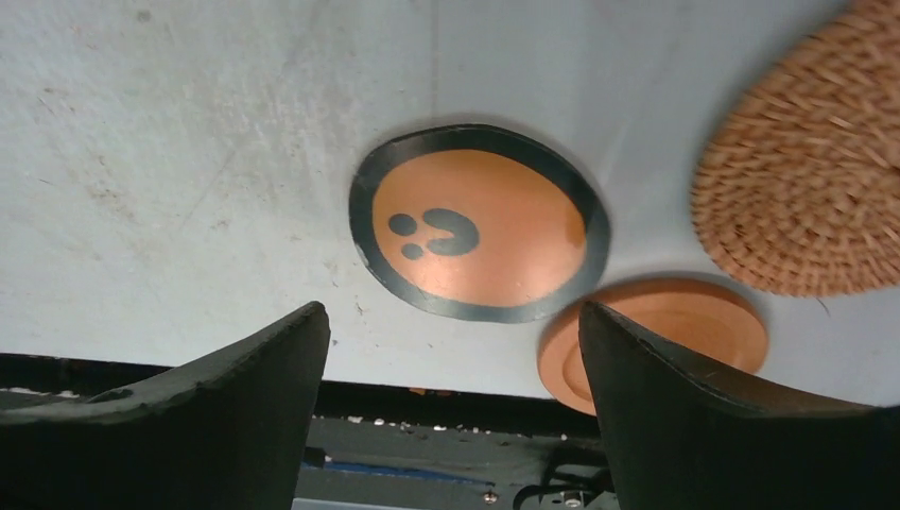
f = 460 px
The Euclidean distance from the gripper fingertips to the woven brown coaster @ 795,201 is 0.11 metres.
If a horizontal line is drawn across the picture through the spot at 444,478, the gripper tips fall above it.
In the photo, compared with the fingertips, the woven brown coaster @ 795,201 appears higher.
